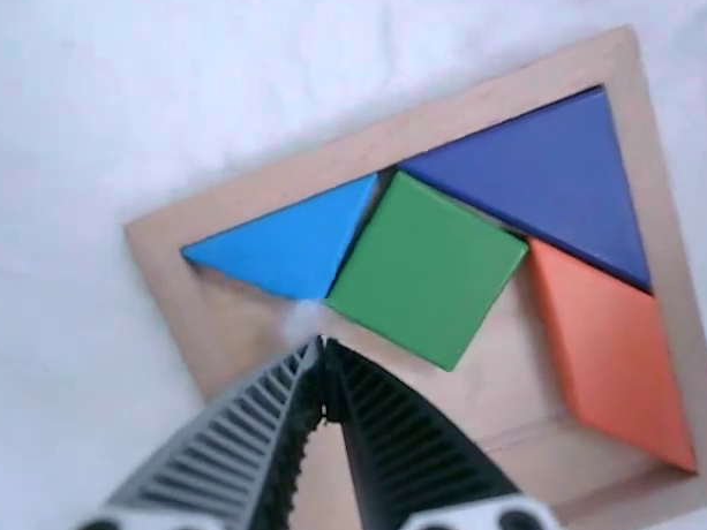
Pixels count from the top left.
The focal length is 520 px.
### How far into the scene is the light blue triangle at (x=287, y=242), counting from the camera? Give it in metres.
0.115 metres

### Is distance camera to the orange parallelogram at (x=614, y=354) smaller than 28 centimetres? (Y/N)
Y

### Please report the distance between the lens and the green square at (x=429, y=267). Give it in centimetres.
11.6 centimetres

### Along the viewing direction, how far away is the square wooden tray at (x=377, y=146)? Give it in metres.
0.112 metres

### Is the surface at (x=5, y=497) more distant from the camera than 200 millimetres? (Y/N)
N

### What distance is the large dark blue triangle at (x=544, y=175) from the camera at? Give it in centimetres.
11.4 centimetres

